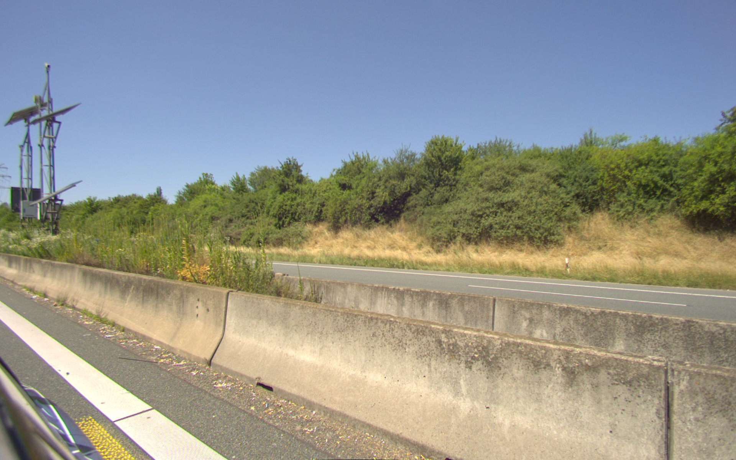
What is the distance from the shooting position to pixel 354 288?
40.7 ft

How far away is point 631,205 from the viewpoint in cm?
2237

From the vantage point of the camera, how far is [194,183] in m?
75.1

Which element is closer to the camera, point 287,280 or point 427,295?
point 287,280

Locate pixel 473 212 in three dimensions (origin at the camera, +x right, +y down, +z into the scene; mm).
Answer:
(7686, -1123, 26512)

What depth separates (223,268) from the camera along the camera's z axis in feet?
21.5

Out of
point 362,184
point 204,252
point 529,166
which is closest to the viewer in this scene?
point 204,252

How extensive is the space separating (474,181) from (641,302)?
19705 millimetres

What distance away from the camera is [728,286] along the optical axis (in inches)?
569

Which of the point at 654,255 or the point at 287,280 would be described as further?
the point at 654,255

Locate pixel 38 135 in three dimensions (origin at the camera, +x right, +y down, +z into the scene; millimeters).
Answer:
(-11587, -3257, 13681)

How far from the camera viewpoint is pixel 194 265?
6.23m

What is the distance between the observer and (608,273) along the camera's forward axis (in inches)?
682

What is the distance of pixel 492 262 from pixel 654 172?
11.2 m

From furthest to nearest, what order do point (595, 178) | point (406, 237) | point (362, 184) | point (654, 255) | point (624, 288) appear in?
point (362, 184), point (406, 237), point (595, 178), point (654, 255), point (624, 288)

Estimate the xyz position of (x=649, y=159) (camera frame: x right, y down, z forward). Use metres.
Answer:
(17.09, -4.00, 22.71)

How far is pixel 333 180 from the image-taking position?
41.4m

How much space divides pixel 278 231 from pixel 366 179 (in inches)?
479

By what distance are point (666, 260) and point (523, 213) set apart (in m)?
7.72

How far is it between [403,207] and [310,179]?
54.1 feet

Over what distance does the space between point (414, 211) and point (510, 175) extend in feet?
27.1

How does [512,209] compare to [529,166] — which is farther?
[529,166]

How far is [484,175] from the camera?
27.9 metres
